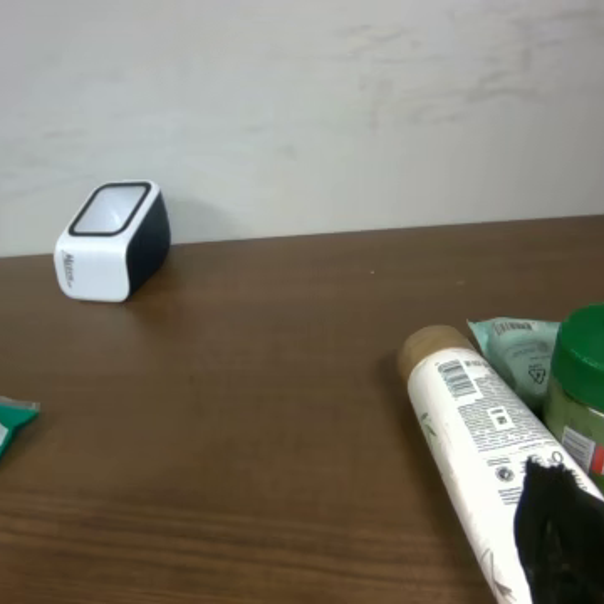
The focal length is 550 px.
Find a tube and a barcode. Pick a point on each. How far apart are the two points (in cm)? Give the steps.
Tube: at (484, 433), depth ≈ 25.9 cm
Barcode: at (453, 376), depth ≈ 30.0 cm
Gap in the image plane ≈ 2.2 cm
Depth gap = 30.0 - 25.9 = 4.1 cm
Distance = √(gap in the image plane² + depth gap²) = √(2.2² + 4.1²) = 4.7 cm
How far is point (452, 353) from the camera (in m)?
0.317
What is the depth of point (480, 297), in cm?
46.2
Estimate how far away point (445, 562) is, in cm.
26.1
